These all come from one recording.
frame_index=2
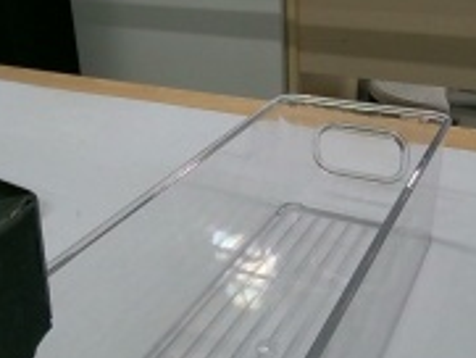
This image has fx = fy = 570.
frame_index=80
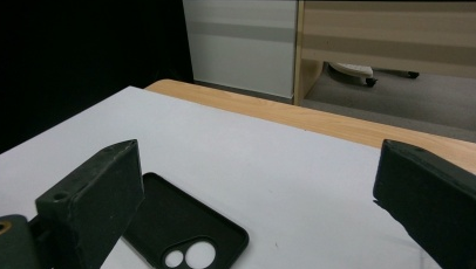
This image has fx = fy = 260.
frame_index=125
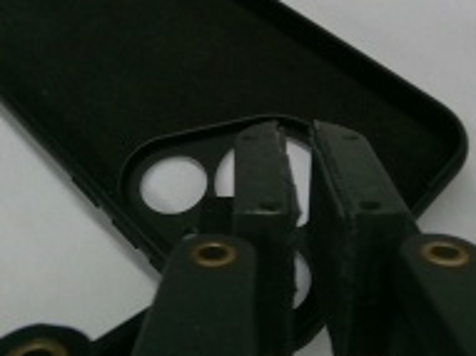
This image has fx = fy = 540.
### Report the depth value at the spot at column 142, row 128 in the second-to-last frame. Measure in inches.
17.0

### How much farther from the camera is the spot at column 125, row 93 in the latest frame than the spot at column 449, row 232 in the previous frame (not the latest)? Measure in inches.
3.5

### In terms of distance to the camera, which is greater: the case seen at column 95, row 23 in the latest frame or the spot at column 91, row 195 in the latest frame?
case seen at column 95, row 23 in the latest frame

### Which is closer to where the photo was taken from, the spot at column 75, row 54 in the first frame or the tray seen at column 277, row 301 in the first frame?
tray seen at column 277, row 301 in the first frame

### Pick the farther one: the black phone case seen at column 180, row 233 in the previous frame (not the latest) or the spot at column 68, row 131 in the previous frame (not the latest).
spot at column 68, row 131 in the previous frame (not the latest)

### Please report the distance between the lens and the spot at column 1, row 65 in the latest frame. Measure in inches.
6.4

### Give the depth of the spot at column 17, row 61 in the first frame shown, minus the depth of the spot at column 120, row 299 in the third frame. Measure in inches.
59.8

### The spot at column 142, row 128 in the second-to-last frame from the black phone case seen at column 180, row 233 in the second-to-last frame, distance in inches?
9.0

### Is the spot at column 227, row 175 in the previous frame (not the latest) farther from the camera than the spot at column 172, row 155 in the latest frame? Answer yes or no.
Yes.

